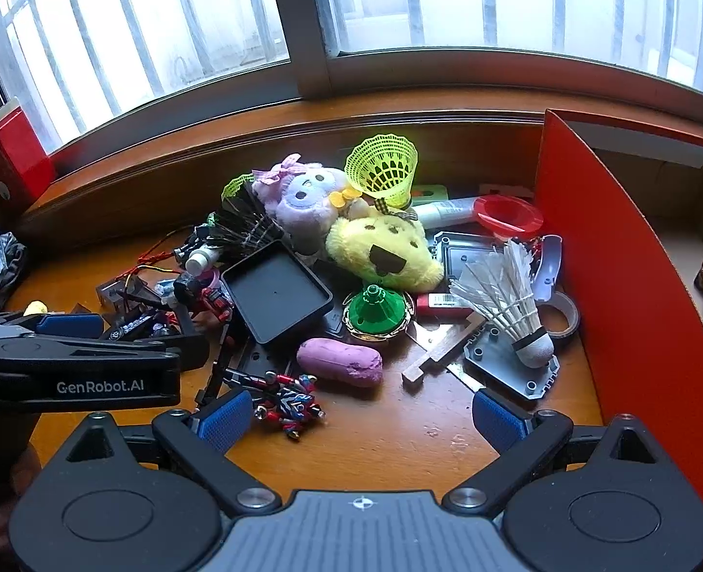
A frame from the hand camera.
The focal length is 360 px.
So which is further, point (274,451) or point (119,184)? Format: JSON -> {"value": "point (119,184)"}
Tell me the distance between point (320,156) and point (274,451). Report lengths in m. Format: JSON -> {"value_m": 0.287}
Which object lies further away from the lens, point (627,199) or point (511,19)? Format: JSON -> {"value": "point (511,19)"}
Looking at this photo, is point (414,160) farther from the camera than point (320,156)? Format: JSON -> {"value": false}
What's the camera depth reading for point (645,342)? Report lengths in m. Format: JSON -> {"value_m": 0.151}
